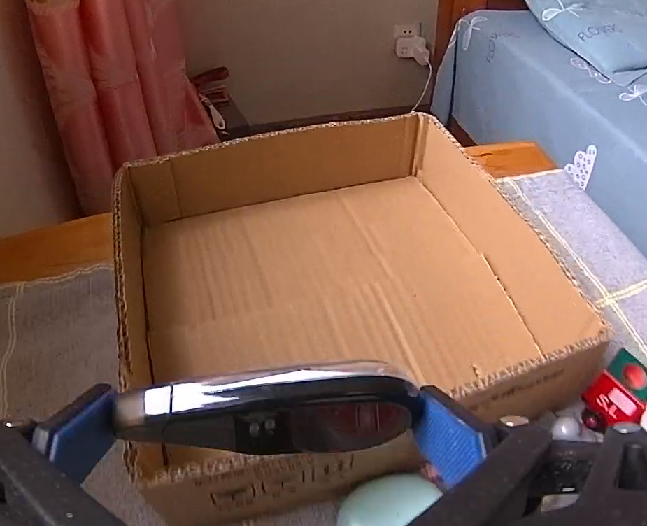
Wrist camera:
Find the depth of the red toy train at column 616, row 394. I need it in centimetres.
26.7
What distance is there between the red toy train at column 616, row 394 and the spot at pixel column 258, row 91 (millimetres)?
1313
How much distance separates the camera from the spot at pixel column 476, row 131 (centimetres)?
123.1
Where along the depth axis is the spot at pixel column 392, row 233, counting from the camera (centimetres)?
40.2
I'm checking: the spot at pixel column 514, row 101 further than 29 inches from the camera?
yes
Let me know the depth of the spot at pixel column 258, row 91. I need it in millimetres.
1403
